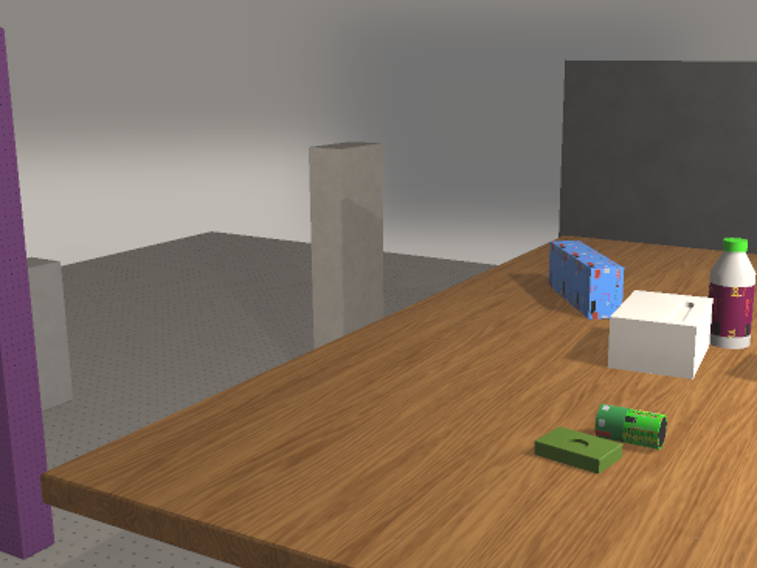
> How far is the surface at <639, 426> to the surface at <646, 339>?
~9 inches
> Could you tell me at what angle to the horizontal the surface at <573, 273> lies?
~90°
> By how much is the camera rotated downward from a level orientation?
~14°
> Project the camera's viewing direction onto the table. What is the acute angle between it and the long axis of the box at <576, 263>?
~6°
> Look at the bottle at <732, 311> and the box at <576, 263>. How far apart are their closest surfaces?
~5 inches
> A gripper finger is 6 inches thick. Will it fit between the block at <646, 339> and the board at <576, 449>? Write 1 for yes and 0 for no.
1
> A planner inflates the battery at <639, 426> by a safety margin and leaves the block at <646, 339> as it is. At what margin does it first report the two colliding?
~7 inches
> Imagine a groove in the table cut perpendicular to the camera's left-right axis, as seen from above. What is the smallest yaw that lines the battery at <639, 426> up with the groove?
~58°
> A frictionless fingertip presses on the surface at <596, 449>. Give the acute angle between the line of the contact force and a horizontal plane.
~89°
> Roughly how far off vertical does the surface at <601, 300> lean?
~0°
